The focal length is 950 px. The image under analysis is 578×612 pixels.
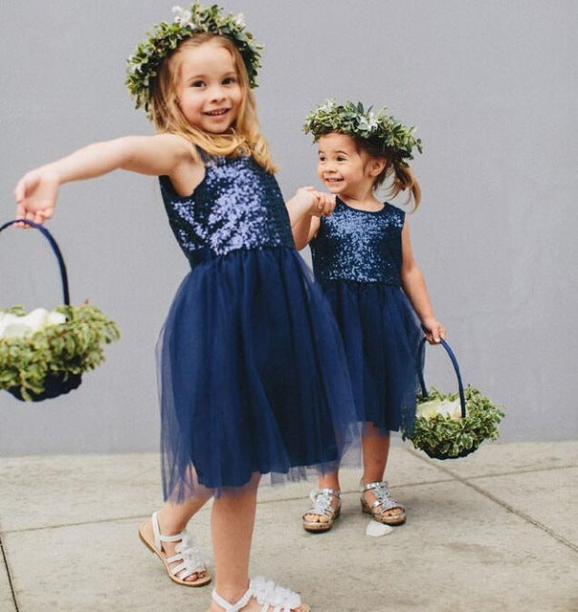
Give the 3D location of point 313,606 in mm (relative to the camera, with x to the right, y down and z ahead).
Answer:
(76, 942, 2988)

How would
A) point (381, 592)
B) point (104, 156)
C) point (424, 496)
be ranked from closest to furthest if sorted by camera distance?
1. point (104, 156)
2. point (381, 592)
3. point (424, 496)

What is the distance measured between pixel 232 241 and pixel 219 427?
0.55 metres

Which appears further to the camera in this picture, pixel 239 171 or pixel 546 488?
pixel 546 488

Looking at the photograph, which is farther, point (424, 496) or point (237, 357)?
point (424, 496)

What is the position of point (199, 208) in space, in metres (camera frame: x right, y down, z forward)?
(-0.26, -0.29, 2.80)

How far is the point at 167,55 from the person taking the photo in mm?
2896

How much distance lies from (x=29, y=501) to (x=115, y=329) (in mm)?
2012

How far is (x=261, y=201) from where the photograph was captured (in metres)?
2.85

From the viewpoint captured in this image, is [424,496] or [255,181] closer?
[255,181]

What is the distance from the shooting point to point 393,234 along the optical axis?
12.2 ft

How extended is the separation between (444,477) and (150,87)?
90.7 inches

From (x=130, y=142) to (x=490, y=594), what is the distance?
1.78 meters

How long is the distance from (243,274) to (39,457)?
2.38 m

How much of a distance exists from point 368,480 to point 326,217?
1.06 m

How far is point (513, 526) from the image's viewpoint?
367 cm

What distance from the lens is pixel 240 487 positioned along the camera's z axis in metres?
2.73

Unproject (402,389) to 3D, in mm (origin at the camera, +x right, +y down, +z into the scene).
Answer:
(431, 318, 3627)

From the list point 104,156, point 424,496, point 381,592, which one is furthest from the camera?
point 424,496

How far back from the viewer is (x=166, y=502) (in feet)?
10.4

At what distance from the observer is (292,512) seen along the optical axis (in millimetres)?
3875

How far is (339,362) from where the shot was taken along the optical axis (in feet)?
9.50

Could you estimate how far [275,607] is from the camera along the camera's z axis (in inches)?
114
